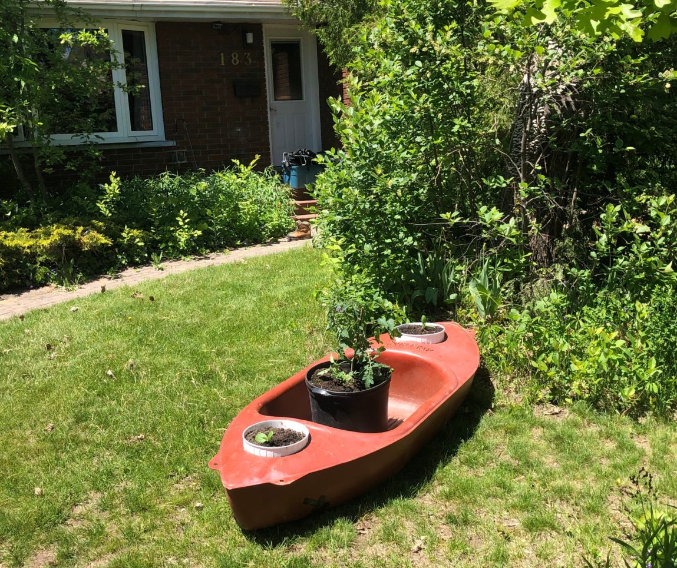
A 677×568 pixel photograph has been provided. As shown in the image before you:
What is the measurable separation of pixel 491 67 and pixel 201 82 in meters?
7.36

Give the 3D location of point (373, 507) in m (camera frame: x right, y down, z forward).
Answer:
(0.17, 1.07, 3.21)

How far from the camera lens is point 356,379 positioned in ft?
11.6

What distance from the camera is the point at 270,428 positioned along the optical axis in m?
3.19

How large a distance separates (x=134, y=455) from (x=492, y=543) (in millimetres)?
1991

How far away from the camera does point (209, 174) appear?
11.7 m

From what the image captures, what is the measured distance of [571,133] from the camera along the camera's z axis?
486 cm

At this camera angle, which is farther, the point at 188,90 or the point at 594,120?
the point at 188,90

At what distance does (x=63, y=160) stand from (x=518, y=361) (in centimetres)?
757

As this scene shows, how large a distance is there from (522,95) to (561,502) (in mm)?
2998

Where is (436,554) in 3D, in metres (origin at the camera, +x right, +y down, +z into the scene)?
(0.42, 1.17, 2.88)

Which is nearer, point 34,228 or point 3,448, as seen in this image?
point 3,448

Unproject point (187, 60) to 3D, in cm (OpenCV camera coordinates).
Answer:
(-257, -380, 1143)

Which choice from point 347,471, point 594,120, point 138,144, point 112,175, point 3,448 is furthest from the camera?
point 138,144

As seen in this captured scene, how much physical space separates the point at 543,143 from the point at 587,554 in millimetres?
3057

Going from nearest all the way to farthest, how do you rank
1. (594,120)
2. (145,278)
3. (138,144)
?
1. (594,120)
2. (145,278)
3. (138,144)

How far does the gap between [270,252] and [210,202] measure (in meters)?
1.25

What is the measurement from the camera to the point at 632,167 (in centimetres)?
509

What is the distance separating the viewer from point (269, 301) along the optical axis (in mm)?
6048

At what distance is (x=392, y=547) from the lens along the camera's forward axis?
9.63ft

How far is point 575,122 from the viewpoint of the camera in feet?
15.6

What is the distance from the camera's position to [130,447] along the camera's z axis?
3821 mm

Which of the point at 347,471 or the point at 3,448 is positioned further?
the point at 3,448
